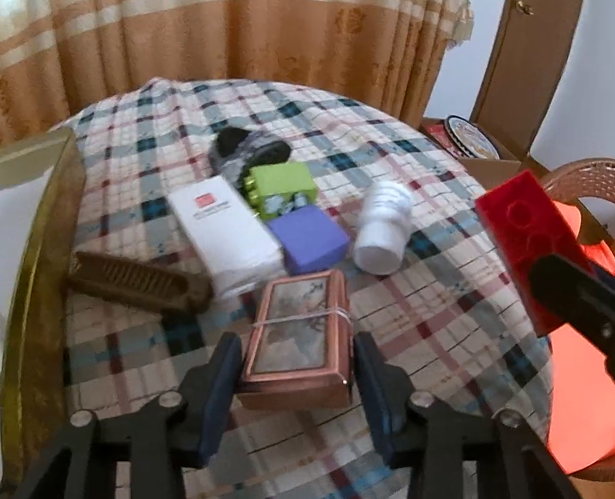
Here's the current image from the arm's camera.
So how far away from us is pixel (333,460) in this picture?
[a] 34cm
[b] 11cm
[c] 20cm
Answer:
[b] 11cm
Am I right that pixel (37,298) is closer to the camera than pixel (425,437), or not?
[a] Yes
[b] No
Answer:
[b] No
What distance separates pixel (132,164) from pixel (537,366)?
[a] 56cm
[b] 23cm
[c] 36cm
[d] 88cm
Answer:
[c] 36cm
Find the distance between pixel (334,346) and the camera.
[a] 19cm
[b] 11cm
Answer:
[b] 11cm
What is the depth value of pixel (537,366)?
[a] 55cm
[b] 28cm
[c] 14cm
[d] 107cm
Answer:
[c] 14cm
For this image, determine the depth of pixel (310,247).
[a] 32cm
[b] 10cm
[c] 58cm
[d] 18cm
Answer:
[d] 18cm
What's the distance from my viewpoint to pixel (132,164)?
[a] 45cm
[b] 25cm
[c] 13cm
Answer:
[b] 25cm
